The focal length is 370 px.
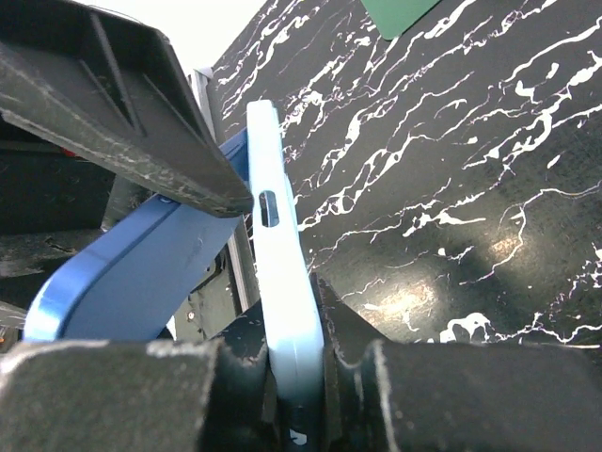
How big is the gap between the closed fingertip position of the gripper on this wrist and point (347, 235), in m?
0.201

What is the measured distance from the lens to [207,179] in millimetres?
105

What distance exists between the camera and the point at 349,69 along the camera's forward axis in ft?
1.300

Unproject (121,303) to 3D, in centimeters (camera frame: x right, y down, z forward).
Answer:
(-4.4, 1.8, 8.9)

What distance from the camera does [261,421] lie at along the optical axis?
6.2 cm

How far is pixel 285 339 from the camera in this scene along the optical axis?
77 millimetres

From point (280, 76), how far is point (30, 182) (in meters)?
0.385

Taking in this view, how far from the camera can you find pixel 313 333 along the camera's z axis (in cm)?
7.8

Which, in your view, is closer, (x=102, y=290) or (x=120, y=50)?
(x=102, y=290)

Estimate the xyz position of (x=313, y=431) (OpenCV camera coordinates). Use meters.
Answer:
(0.002, 0.048, 0.087)

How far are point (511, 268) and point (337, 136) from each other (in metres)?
0.213

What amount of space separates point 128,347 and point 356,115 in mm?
369

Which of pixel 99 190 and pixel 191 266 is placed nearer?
pixel 191 266

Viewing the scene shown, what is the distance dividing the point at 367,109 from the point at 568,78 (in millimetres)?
167

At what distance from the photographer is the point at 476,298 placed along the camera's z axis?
25.7cm

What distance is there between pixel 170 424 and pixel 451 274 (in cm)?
27.0

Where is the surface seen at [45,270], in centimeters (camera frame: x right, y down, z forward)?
(-10.5, 1.7, 14.8)

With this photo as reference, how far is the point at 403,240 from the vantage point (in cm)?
30.5

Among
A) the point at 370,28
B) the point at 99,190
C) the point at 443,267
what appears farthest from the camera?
the point at 370,28

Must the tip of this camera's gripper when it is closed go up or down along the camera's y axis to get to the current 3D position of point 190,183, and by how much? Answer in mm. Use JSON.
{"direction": "up", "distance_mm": 32}

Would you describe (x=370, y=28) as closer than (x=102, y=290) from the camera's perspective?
No

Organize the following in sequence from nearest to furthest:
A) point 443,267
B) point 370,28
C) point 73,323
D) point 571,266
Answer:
point 73,323 → point 571,266 → point 443,267 → point 370,28

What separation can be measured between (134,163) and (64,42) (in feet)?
0.180

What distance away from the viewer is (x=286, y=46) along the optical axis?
485mm

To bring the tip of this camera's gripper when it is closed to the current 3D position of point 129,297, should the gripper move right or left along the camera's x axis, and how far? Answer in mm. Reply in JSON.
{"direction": "left", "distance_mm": 42}

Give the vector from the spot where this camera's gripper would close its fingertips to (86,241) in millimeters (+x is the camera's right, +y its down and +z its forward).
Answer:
(-100, -14, 21)

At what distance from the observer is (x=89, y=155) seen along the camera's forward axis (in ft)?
0.321
